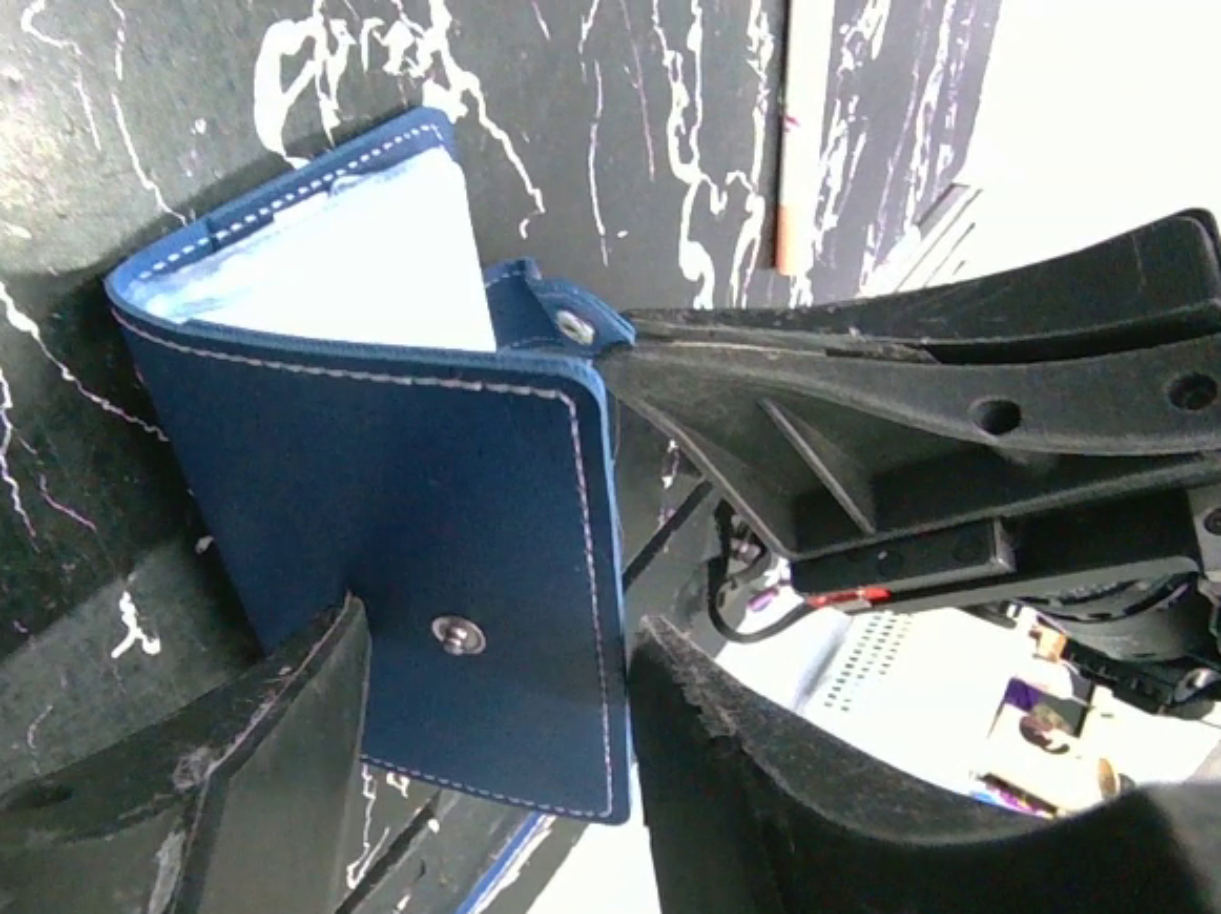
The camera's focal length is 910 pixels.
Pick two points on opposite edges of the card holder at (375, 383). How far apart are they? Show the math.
Physical size ~ 12.6 cm
Opposite edges: (294, 172), (608, 821)
Apparent size = sqrt((608 - 294)**2 + (821 - 172)**2) = 721 px
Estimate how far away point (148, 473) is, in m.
0.154
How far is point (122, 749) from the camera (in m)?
0.088
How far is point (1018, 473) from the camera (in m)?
0.193
